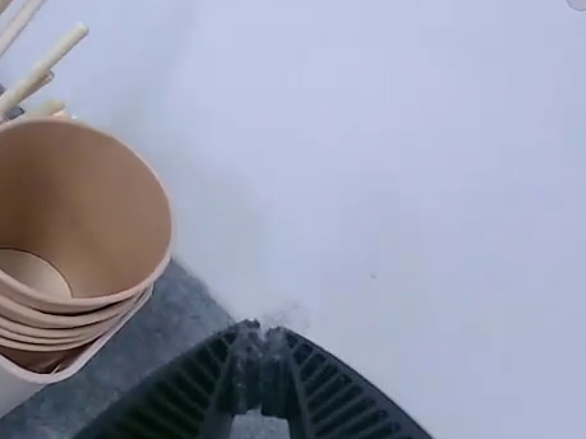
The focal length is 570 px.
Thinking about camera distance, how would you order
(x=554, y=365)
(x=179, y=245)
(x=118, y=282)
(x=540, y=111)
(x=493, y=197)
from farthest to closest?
(x=179, y=245) → (x=554, y=365) → (x=493, y=197) → (x=540, y=111) → (x=118, y=282)

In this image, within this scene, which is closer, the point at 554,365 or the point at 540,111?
the point at 540,111

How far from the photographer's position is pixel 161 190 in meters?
0.228

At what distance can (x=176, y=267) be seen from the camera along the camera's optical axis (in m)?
0.482

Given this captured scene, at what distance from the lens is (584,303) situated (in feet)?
1.249

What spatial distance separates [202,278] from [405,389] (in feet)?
0.633

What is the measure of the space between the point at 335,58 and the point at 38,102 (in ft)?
0.784

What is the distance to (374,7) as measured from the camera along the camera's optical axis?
13.14 inches

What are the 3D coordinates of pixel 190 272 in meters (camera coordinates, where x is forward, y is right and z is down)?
(0.485, -0.086, 0.045)

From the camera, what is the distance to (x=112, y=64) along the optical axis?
0.411m

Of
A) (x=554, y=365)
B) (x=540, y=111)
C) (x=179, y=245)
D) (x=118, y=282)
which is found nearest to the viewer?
(x=118, y=282)

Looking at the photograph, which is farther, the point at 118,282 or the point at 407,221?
the point at 407,221

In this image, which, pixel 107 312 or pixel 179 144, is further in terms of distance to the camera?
pixel 179 144

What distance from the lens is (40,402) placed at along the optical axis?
356 mm

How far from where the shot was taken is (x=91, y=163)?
0.234 meters

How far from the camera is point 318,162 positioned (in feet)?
1.295

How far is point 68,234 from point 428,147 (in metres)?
0.219

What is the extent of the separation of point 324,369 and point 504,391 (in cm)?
38.3

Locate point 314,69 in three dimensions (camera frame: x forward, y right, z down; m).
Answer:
(0.364, 0.014, -0.094)

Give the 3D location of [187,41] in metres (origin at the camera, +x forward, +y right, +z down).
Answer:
(0.384, -0.069, -0.117)

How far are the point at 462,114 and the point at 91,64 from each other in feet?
0.853

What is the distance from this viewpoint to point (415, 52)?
339 millimetres

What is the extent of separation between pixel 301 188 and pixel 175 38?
130 millimetres
